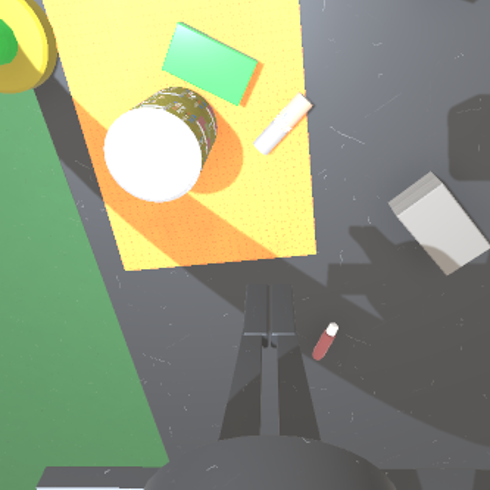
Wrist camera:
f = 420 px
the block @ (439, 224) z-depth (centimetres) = 41.7
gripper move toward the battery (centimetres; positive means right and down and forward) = [+1.3, -1.4, +24.1]
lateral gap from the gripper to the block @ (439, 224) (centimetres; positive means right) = +16.9
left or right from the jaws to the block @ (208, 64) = left
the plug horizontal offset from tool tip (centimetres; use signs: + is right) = +7.1
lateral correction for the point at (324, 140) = right
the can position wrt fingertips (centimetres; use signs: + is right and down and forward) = [-8.0, -2.1, +15.0]
